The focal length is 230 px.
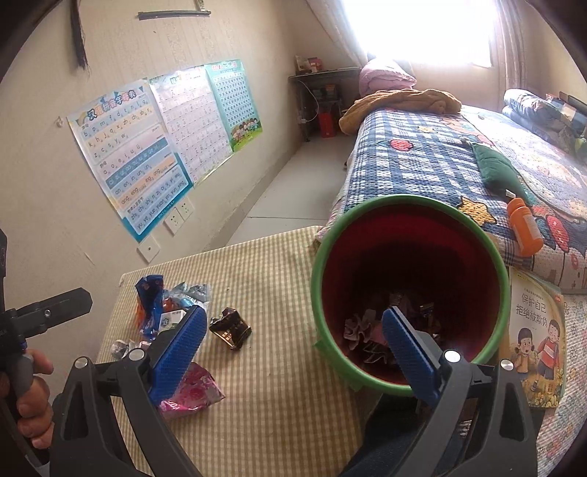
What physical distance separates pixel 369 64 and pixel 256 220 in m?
1.738

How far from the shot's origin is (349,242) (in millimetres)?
296

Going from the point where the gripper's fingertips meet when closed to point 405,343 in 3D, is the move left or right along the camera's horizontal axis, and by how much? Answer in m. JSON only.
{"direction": "right", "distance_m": 0.046}

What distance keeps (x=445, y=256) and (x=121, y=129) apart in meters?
1.021

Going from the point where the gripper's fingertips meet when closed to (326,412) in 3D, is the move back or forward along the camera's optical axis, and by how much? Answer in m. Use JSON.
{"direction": "forward", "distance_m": 0.092}

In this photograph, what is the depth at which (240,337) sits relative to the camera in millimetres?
310

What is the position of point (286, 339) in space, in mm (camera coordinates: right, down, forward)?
(-10, 134, 309)

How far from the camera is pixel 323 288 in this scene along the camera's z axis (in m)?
0.255

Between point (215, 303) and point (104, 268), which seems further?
point (104, 268)

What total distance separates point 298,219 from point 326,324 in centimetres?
104.9

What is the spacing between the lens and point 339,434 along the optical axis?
0.643 feet

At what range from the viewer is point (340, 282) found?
0.315 metres

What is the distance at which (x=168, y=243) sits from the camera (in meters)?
0.877

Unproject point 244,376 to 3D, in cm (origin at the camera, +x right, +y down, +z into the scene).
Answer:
(-7.0, 18.3, 27.8)

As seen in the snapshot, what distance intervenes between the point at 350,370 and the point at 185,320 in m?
0.174

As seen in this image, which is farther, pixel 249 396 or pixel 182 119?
pixel 182 119

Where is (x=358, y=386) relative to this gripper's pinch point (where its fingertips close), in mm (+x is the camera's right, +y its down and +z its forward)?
(67, 110, 68)

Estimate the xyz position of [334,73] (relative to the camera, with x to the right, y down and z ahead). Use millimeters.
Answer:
(405, -1737, 1733)

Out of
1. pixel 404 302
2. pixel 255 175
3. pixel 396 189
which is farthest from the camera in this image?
pixel 255 175

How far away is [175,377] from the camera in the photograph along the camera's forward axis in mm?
69

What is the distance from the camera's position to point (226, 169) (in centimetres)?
118.5

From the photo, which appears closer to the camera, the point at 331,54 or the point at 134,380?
the point at 134,380

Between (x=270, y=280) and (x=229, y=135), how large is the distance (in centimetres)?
109.6

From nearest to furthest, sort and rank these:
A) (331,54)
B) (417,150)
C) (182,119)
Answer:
(417,150), (182,119), (331,54)

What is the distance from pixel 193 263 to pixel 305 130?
2.045 m

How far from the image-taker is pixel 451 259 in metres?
0.288

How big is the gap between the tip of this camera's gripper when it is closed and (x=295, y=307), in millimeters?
223
